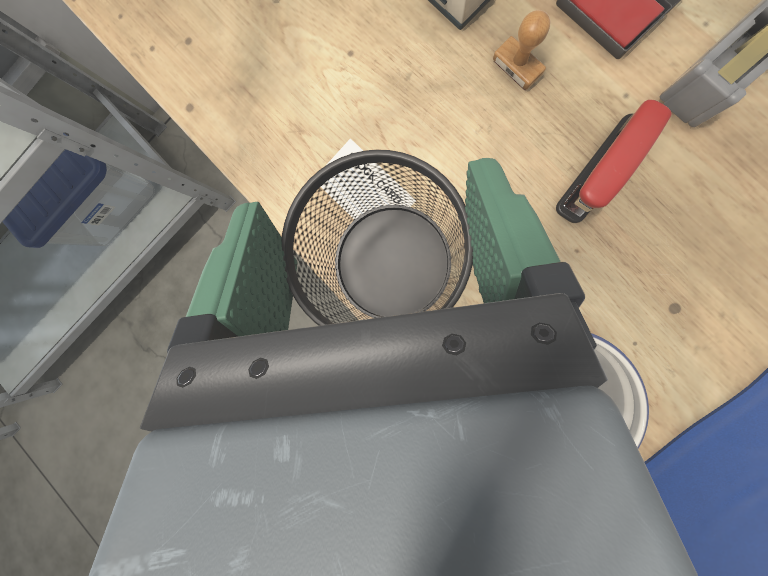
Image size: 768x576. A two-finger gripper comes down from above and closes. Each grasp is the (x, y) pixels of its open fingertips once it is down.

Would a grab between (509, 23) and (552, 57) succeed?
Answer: Yes

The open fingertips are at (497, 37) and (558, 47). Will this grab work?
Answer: Yes

